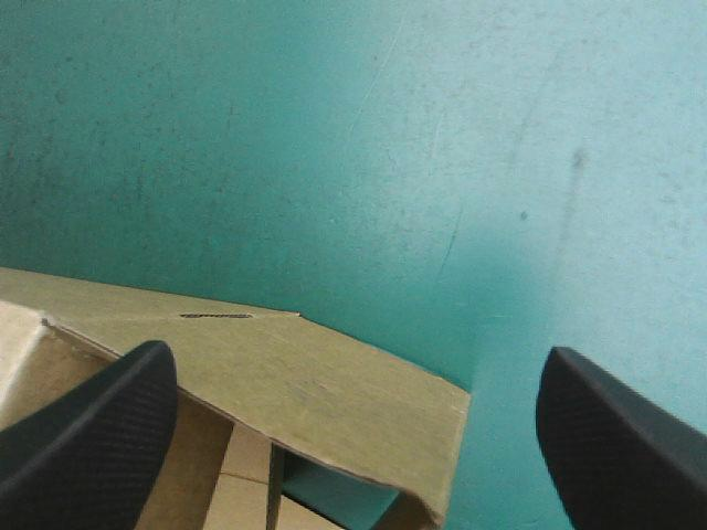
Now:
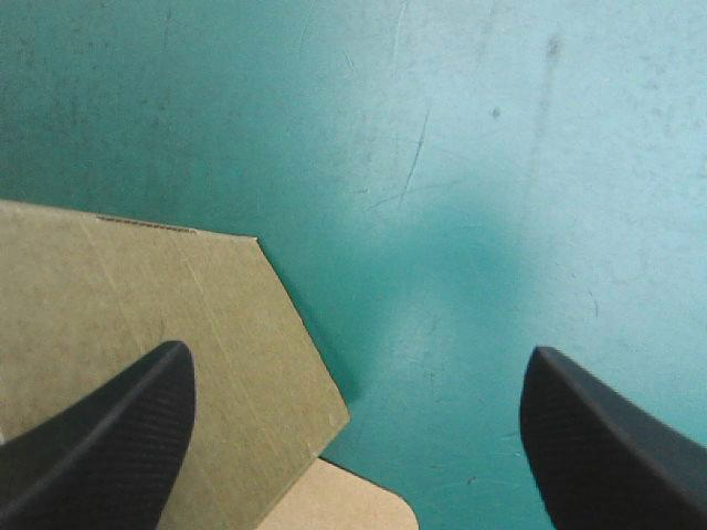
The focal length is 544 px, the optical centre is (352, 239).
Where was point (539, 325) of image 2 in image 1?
hidden
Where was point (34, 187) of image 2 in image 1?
[98, 253]
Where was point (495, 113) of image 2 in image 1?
[523, 215]
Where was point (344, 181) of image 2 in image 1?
[381, 266]
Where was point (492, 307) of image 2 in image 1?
[515, 393]
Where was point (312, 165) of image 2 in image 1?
[352, 249]
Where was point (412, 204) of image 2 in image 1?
[444, 292]
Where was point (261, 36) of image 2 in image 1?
[313, 133]
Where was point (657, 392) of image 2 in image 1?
hidden
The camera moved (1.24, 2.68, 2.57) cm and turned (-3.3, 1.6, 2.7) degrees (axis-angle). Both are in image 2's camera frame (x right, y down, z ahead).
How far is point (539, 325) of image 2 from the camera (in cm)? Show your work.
Same point in image 1: hidden, so can't triangulate
Depth ≈ 26.2 cm
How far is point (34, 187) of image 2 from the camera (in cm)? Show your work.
Same point in image 1: (98, 253)
Lens distortion: small
Without the rotation = (98, 253) rotated by (3.3, -1.6, -2.7) degrees = (80, 234)
Parallax in y = 234 - 187 = 47 px
Pixels from centre = 234 - 239 = -5 px
Depth = (focal length × move down - pixels from centre × move ahead) / parallax = (544 × 2.68 - (-5) × 2.57) / 47 = (1457.92 - (-12.85)) / 47 = 1470.77 / 47 = 31.3 cm
